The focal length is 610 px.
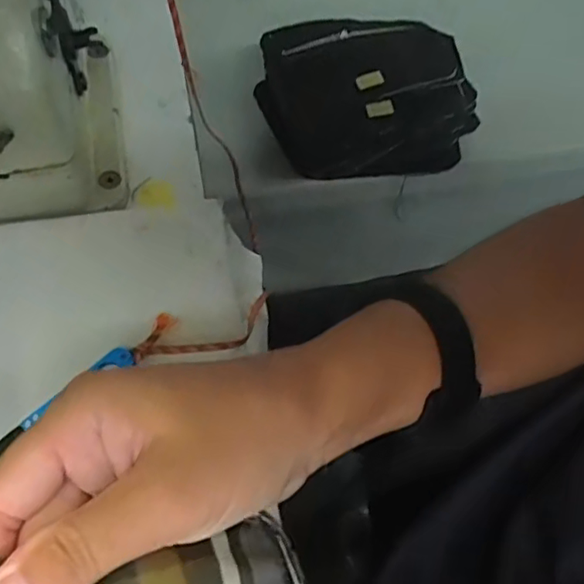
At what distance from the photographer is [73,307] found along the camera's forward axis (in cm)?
37.3

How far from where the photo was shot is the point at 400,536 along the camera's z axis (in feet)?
1.48

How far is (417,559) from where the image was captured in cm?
45.0

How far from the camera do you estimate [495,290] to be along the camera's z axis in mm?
301

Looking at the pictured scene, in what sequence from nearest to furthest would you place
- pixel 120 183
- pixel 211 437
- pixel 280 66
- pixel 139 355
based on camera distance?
1. pixel 211 437
2. pixel 139 355
3. pixel 120 183
4. pixel 280 66

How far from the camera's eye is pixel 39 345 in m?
0.36

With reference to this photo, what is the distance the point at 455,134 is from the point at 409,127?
6.7 centimetres

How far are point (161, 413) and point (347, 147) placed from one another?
0.51 m

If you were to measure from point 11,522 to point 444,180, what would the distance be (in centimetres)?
63.8

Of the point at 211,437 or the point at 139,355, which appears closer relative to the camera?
the point at 211,437

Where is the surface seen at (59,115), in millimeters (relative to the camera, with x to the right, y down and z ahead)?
(-134, -102, 352)

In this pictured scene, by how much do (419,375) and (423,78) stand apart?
1.573 feet

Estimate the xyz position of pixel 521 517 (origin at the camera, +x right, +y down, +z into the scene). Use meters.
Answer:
(0.164, 0.161, 0.436)

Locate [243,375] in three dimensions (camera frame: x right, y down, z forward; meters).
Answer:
(-0.018, 0.031, 0.222)

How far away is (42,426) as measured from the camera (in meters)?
0.20

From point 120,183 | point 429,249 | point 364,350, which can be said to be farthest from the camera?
point 429,249

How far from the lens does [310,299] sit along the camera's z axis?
0.99m

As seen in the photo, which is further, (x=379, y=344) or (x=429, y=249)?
(x=429, y=249)

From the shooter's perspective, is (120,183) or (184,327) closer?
(184,327)

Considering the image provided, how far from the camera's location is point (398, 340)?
0.878ft

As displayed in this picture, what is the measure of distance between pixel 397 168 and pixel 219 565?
56.0cm

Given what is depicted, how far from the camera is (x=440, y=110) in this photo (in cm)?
67.0

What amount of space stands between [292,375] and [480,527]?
286 millimetres
